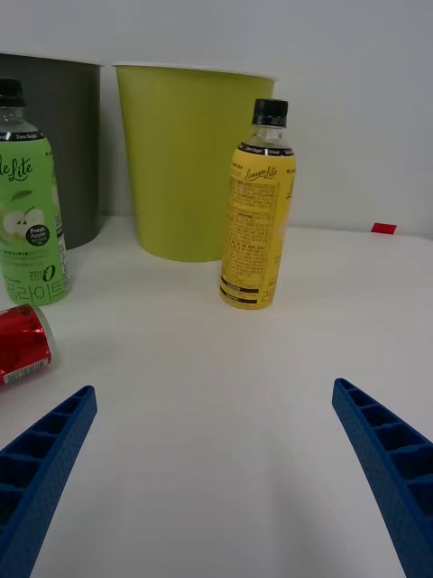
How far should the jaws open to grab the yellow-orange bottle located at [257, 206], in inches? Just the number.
2.3

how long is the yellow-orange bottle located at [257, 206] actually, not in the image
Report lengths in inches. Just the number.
8.0

